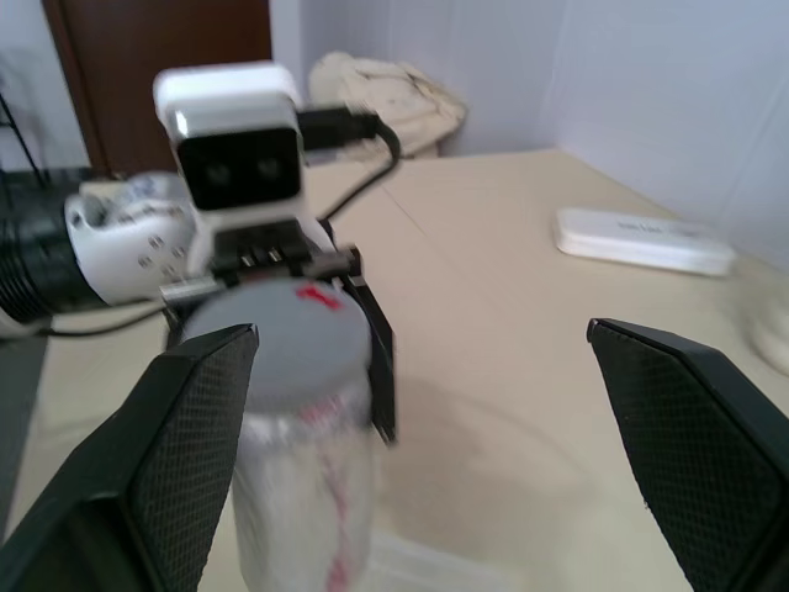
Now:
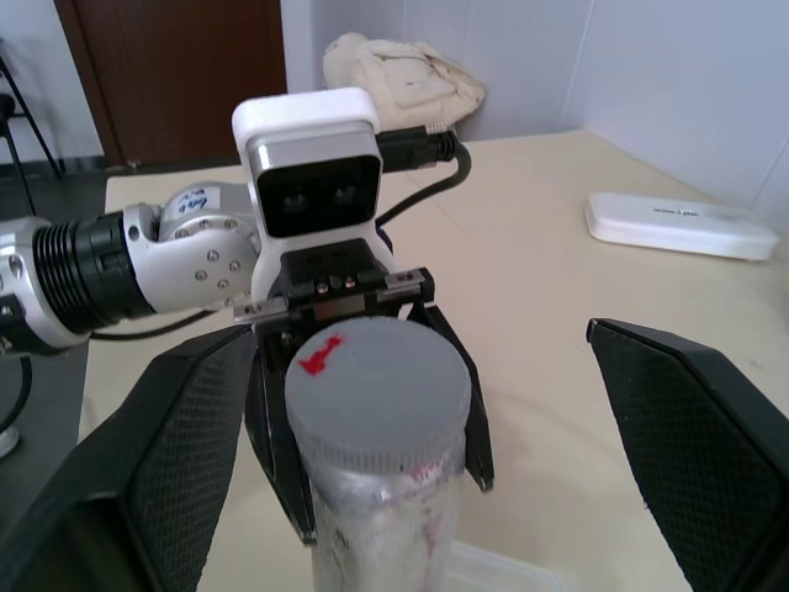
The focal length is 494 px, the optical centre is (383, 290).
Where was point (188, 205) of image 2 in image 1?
[135, 194]
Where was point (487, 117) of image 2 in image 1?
[468, 137]
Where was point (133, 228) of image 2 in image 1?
[76, 216]
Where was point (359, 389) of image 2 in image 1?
hidden
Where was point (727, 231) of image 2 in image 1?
[688, 246]
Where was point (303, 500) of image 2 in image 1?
hidden
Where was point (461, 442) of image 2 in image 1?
[355, 406]
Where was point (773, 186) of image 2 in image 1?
[734, 206]
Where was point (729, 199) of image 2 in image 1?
[693, 217]
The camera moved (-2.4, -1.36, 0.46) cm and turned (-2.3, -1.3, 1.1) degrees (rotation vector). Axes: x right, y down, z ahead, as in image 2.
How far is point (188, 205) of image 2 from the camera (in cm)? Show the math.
Same point in image 1: (135, 194)
Lens distortion: small
Corrected for the turn = (135, 194) rotated by (2.3, 1.3, -1.1) degrees = (145, 179)
Disparity in x = 145 − 188 = -43 px
Pixels from centre = 145 − 383 = -238 px
Depth = (focal length × move right − pixels from centre × move ahead) / disparity = (494 × (-2.4) − (-238) × 0.46) / (-43) = (-1185.6 − (-109.48)) / (-43) = -1076.12 / (-43) = 25.0 cm
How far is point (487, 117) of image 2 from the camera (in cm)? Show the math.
Same point in image 1: (468, 137)
Lens distortion: small
Corrected for the turn = (468, 137) rotated by (2.3, 1.3, -1.1) degrees = (478, 113)
Disparity in x = 478 − 487 = -9 px, too small to triangulate
Depth by eye ≈ 119.6 cm
